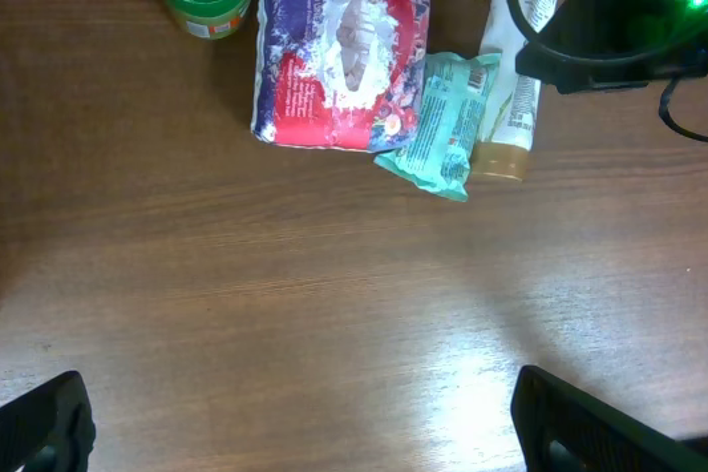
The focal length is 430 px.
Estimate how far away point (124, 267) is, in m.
0.38
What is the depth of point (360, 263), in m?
0.41
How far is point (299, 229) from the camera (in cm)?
39.2
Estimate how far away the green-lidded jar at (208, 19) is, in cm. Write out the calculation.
True span ≈ 4.7 cm
Edges: (177, 19), (242, 19)
Span in pixels = 242 - 177 = 65 px
Distance from the camera = focal length × true span / span in pixels = 430 × 4.7 / 65 = 31.1 cm
